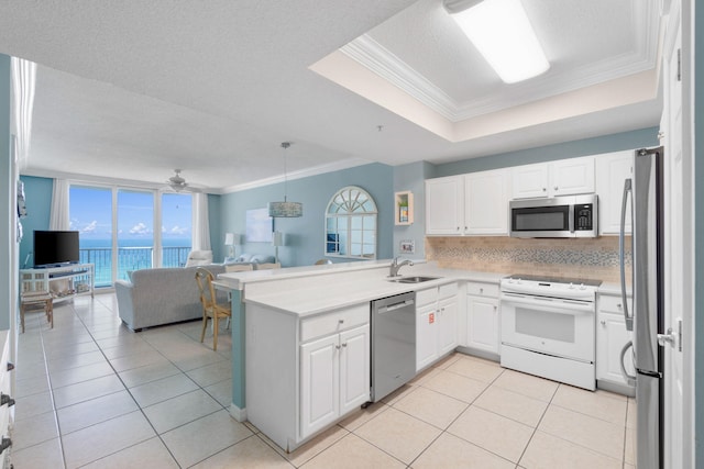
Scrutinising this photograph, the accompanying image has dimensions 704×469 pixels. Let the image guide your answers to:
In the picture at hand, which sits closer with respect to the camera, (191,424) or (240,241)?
(191,424)

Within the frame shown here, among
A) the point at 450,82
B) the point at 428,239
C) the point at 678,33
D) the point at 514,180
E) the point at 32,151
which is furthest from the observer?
the point at 32,151

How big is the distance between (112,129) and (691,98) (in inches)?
212

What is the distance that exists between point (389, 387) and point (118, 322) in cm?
461

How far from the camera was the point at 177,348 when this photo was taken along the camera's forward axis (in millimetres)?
3752

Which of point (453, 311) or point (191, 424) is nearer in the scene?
point (191, 424)

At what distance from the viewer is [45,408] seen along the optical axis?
2463 millimetres

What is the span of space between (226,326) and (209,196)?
5.98 meters

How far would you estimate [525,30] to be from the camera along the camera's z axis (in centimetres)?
203

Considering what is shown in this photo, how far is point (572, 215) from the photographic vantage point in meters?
3.02

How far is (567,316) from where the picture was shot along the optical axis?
2.82m

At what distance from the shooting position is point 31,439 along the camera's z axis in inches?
81.4

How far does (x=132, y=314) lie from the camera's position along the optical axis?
14.1 feet

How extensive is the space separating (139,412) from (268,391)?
1.16 metres

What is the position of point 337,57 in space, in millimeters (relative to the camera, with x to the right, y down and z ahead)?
(-103, -1227, 2168)

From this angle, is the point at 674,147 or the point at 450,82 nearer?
the point at 674,147

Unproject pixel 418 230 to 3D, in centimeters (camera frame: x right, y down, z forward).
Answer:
(91, -6, 429)

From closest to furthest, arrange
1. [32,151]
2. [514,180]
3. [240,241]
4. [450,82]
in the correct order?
[450,82] < [514,180] < [32,151] < [240,241]

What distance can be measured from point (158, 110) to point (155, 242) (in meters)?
5.79

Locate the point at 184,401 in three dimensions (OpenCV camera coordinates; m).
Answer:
(-1.38, 1.38, 2.57)

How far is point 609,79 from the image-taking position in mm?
2568

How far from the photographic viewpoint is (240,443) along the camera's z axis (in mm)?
2068

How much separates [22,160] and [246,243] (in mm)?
4525
